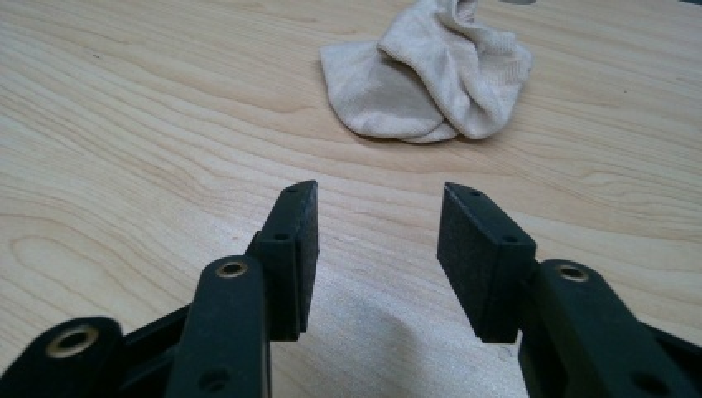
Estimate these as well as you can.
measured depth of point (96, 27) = 9.4 in
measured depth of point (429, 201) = 6.3 in
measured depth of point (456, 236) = 3.6 in
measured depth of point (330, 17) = 10.7 in
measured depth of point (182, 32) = 9.6 in
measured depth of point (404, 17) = 7.6 in
